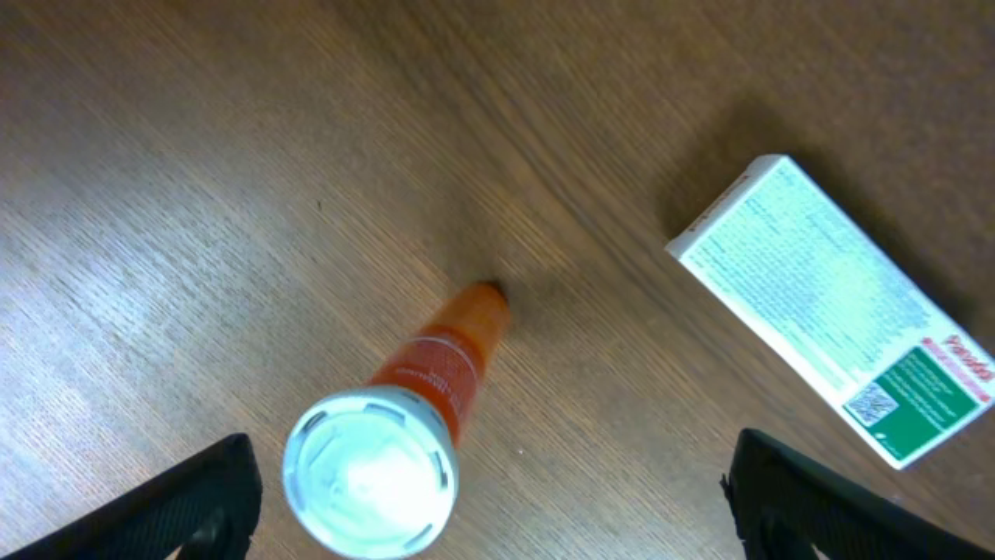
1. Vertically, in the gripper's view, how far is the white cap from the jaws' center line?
0.1 cm down
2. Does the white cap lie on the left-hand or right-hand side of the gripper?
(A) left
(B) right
A
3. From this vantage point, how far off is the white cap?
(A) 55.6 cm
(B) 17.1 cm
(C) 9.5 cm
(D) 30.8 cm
C
